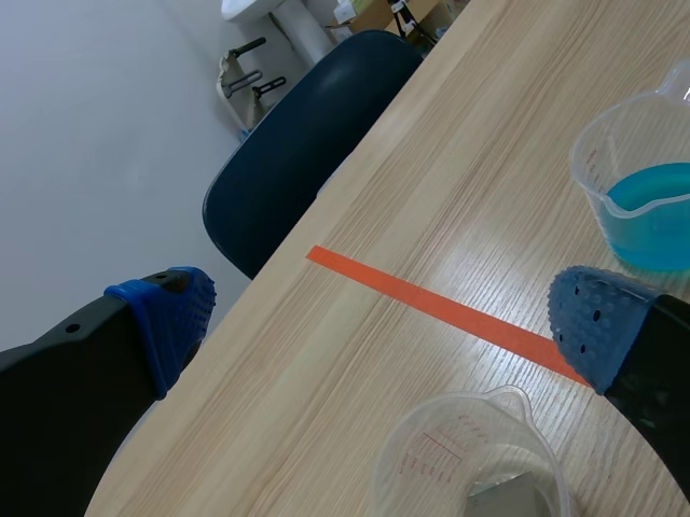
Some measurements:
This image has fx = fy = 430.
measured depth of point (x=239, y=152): 62.3 cm
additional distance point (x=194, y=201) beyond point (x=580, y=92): 105.0 cm
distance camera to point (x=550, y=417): 26.9 cm
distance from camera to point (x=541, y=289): 32.2 cm
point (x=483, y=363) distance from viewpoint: 31.5 cm
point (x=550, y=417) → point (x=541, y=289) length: 9.7 cm
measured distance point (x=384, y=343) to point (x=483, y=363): 9.2 cm
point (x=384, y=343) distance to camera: 37.7 cm
